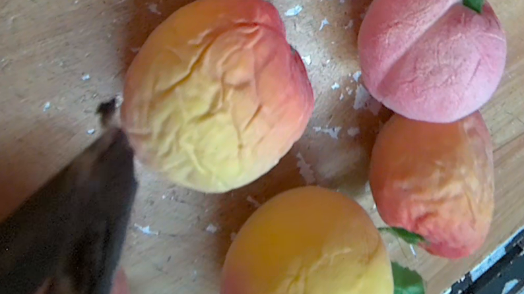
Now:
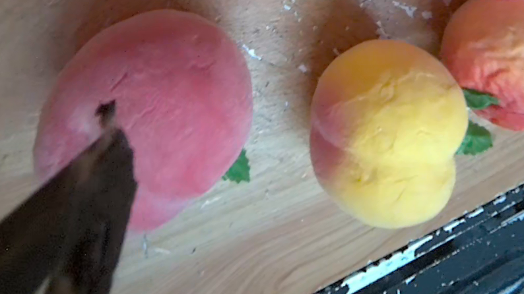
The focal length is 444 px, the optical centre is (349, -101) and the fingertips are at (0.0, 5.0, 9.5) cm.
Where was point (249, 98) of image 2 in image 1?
out of view
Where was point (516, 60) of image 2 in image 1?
[444, 202]
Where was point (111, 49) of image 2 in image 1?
out of view
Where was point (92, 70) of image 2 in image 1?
out of view
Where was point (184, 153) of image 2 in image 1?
out of view
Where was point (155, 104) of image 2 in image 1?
out of view
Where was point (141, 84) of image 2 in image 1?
out of view
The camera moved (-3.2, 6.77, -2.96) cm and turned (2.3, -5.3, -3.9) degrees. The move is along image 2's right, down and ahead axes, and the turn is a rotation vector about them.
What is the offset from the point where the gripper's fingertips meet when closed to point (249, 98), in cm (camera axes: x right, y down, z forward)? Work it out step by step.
Same point in image 1: out of view, so can't triangulate
Depth by eye ≈ 18.2 cm
Right of the camera ≈ -4.1 cm
Down from the camera ≈ 7.7 cm
Offset = (right, down, depth) - fingertips = (-4.1, 7.7, 18.2) - (0.0, 5.0, 9.5) = (-4.1, 2.7, 8.7) cm
Between the fingers? no
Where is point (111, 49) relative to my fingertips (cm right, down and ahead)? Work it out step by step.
Same point in image 1: out of view, so can't triangulate
Depth by eye ≈ 16.3 cm
Right of the camera ≈ -8.8 cm
Down from the camera ≈ 5.2 cm
Offset = (right, down, depth) - fingertips = (-8.8, 5.2, 16.3) - (0.0, 5.0, 9.5) = (-8.8, 0.2, 6.8) cm
Between the fingers? no
